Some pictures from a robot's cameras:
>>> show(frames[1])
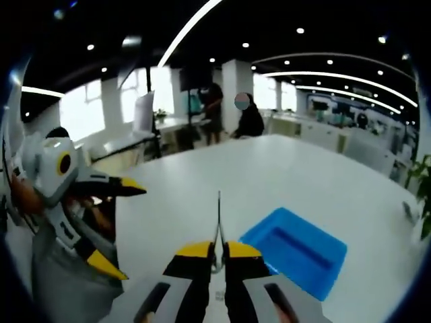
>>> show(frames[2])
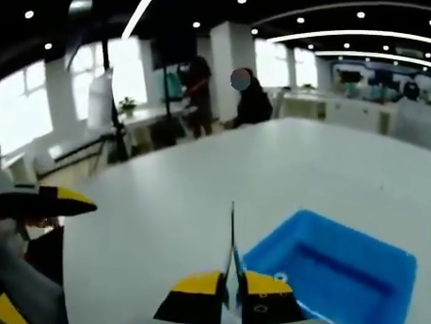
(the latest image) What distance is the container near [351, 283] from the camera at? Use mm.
I'd say 162 millimeters.
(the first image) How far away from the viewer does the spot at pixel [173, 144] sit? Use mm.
Somewhere near 2927 millimeters.
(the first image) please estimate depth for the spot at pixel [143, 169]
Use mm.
The camera is 594 millimeters from the spot at pixel [143, 169].
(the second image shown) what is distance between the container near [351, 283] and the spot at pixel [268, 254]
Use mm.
About 113 millimeters, straight-line.
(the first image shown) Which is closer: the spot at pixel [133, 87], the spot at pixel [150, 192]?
Should be the spot at pixel [150, 192].
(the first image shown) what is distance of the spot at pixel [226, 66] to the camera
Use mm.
Roughly 3482 millimeters from the viewpoint.
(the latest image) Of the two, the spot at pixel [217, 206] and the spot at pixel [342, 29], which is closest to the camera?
That would be the spot at pixel [217, 206].
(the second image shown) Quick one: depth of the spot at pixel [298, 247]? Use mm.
It's about 232 millimeters away.
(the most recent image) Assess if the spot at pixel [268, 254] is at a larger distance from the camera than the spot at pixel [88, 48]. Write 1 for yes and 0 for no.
0
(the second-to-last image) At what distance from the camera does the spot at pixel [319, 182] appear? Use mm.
Close to 424 millimeters.
